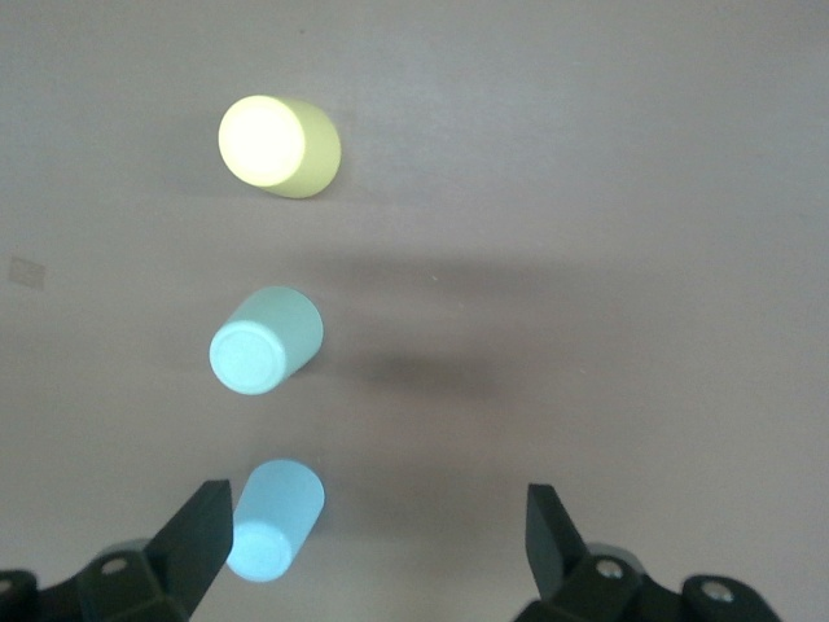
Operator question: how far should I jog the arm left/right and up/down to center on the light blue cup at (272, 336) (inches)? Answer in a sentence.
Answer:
To face the light blue cup at (272, 336) head-on, the hand should translate 3.5 inches to the left and 0.9 inches up.
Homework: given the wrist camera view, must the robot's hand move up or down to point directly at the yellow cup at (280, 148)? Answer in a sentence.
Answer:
Aiming the end effector at the yellow cup at (280, 148) requires, in the camera image, a move up.
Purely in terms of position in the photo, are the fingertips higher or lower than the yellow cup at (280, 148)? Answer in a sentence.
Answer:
In the photo, the fingertips appear lower than the yellow cup at (280, 148).
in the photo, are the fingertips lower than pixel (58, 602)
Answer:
No.
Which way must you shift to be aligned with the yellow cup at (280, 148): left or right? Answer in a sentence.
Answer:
To bring the tool in line with the yellow cup at (280, 148), nudge it left.
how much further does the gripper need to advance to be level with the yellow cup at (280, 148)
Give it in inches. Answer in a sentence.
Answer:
Ignoring sideways offset, the yellow cup at (280, 148) is ahead of the fingertips along the gripper's pointing direction by 6.8 inches.
